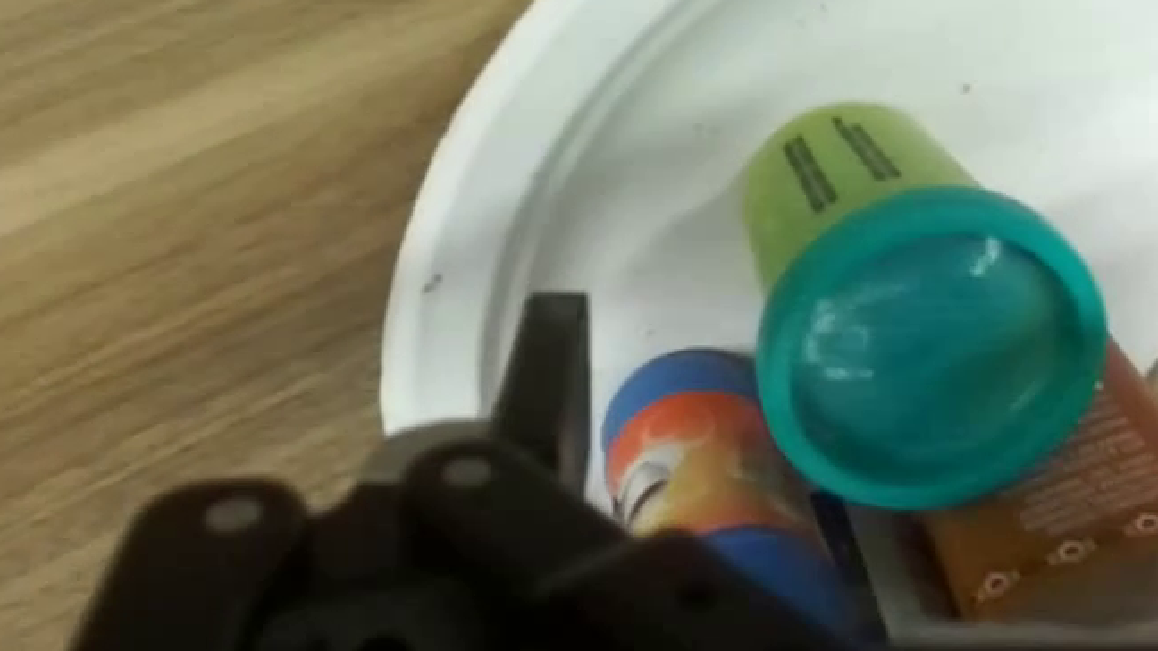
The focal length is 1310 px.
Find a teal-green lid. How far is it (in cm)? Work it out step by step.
Pixel: (933, 310)
Edges: (782, 448), (1075, 252)
Span in pixels = √((1075 - 782)² + (448 - 252)²) = 353 px
Actual span ≈ 5.0 cm
Depth = focal length · actual span / span in pixels = 1310 · 5.0 / 353 = 18.6 cm
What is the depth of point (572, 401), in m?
0.132
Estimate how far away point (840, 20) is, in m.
0.221
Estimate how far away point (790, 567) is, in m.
0.194
